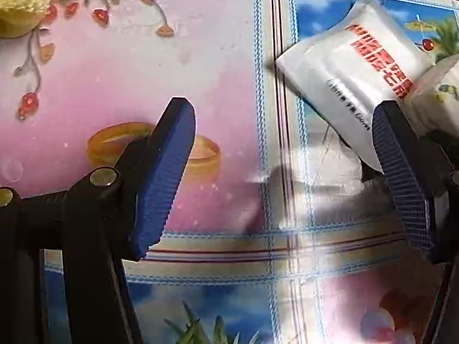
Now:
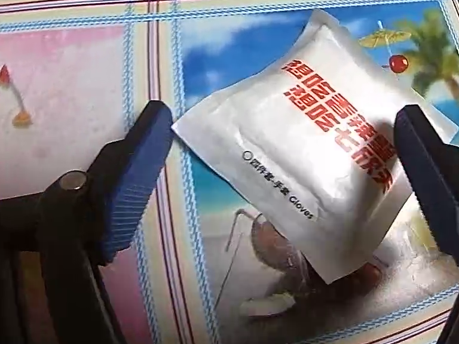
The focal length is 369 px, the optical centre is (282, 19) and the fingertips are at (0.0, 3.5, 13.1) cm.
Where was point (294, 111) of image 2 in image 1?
[358, 56]
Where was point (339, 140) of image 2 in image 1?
[386, 78]
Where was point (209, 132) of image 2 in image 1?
[305, 64]
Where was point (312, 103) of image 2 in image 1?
[369, 52]
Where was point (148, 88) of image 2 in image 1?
[272, 25]
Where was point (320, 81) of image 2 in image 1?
[372, 39]
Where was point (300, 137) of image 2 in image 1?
[363, 73]
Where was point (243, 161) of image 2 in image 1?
[326, 86]
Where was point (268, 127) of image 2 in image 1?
[342, 65]
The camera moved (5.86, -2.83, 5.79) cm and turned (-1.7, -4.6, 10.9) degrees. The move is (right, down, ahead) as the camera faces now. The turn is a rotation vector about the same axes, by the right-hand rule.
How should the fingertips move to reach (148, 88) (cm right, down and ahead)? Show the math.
Same point in image 1: (272, 25)
Lens distortion: small
Corrected for the turn = (272, 25) rotated by (1.7, 4.6, -10.9) degrees = (302, 13)
Shift in x = 302 − 148 = 154 px
Pixels from centre = 302 − 282 = 20 px
Depth = (focal length × move right − pixels from centre × move ahead) ÷ shift = (369 × 5.86 − 20 × 5.79) ÷ 154 = (2162.34 − 115.8) ÷ 154 = 2046.54 ÷ 154 = 13.3 cm
Right of the camera ≈ -5.1 cm
Down from the camera ≈ 2.6 cm
From the fingertips = (right, down, depth) − fingertips = (-5.1, 2.6, 13.3) − (0.0, 3.5, 13.1) = (-5.1, -0.9, 0.2) cm
Is that point where the fingertips would close? no
